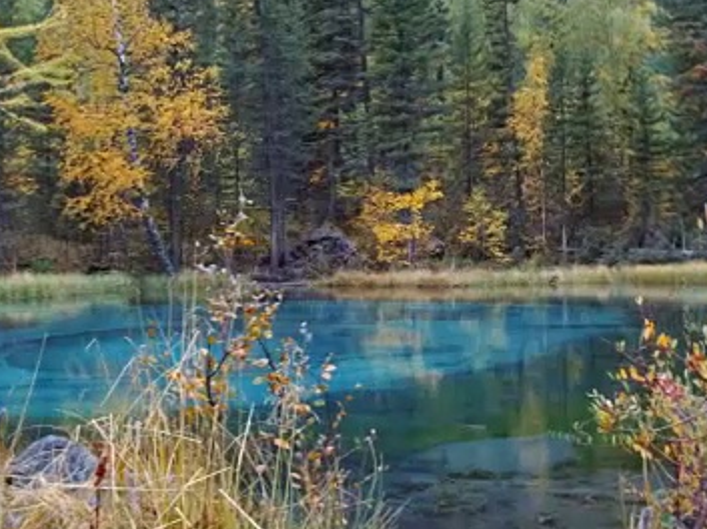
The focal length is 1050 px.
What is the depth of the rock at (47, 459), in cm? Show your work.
Edge pixels: (10, 464), (97, 462)
Real size ≈ 38.2 cm
Size in the image = √((97 - 10)² + (464 - 462)²) = 87 px
Depth = focal length · real size / size in the image = 1050 · 38.2 / 87 = 461.0 cm
